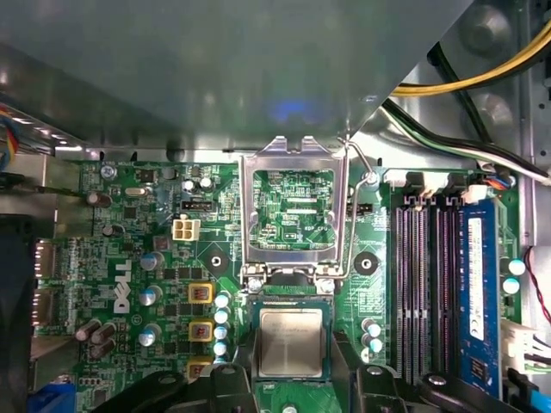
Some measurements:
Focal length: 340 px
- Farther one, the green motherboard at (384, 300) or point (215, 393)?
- The green motherboard at (384, 300), by depth.
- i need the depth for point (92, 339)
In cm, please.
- The camera is 15.6 cm from point (92, 339).
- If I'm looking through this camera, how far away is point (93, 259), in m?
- I'd estimate 0.170 m.
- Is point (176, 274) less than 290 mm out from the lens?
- yep
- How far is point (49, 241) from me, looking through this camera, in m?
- It's 0.168 m away.
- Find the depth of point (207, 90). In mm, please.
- Somewhere near 104 mm.
